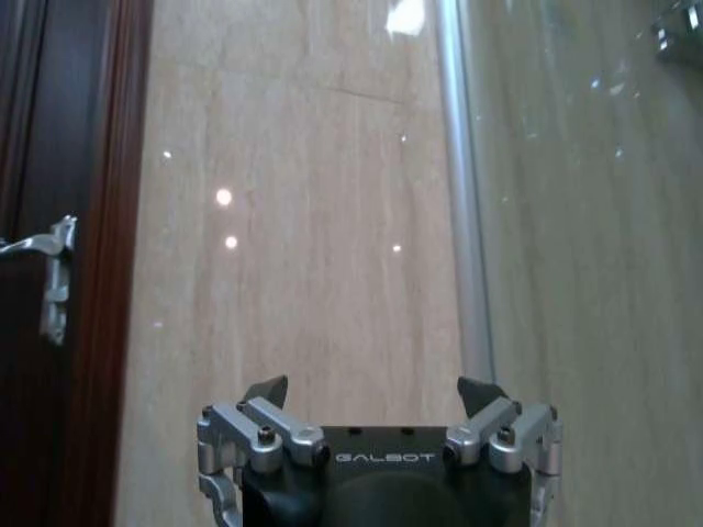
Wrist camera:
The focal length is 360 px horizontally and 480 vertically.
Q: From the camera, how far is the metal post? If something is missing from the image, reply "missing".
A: I'd say 65.3cm.
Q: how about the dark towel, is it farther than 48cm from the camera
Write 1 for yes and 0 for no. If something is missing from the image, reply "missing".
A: missing
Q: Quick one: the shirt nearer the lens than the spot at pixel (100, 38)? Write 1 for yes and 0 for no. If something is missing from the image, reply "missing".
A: missing
